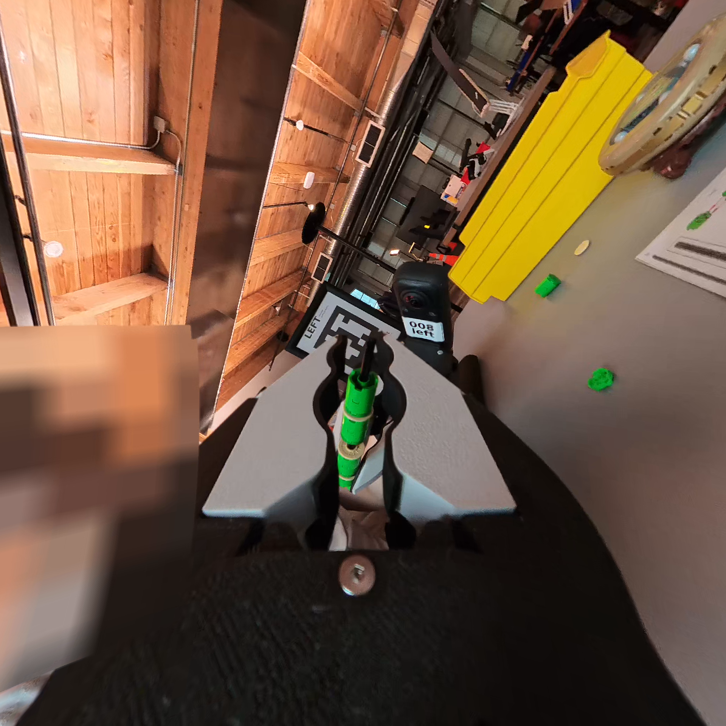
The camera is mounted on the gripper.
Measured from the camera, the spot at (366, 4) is 460.3cm away.
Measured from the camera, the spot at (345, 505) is 47.5cm away.
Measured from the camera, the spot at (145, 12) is 221.4cm away.
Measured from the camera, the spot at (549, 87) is 390.4cm away.
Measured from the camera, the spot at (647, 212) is 26.6cm away.
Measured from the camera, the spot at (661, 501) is 14.1cm away.
